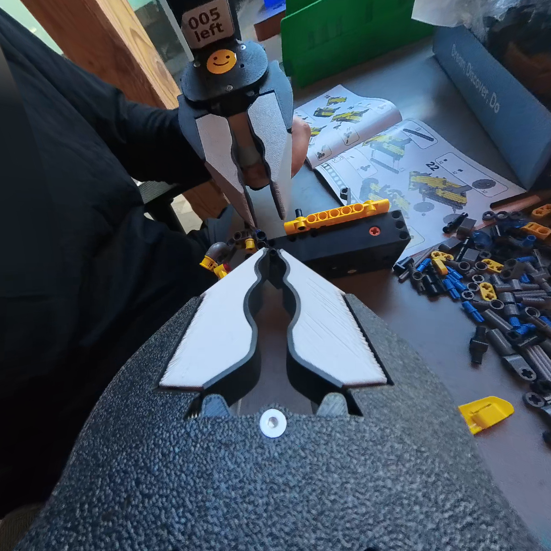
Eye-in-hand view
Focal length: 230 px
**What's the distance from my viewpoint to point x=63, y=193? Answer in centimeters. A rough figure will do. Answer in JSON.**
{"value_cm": 24}

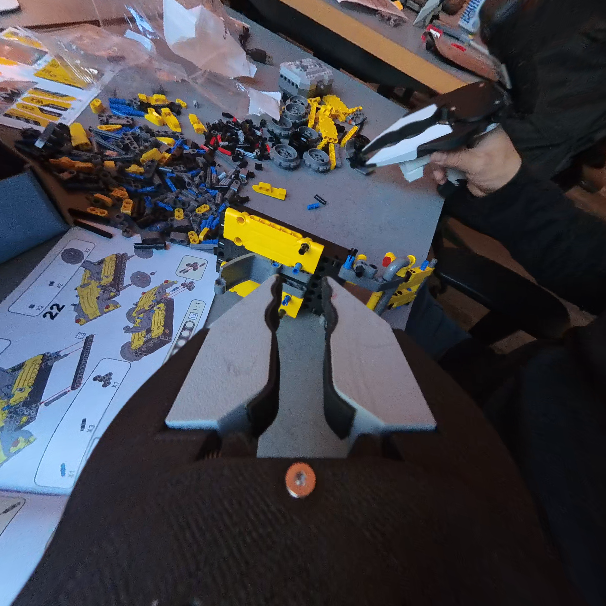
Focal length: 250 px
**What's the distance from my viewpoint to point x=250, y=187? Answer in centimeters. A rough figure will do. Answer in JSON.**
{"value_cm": 30}

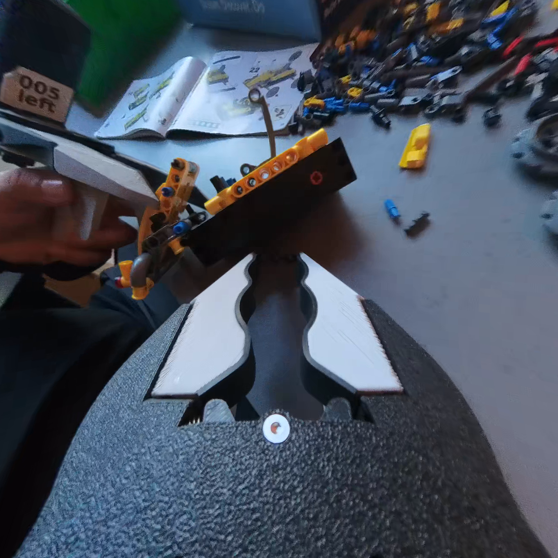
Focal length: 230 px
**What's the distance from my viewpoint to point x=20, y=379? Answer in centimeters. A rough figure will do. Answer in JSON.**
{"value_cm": 17}

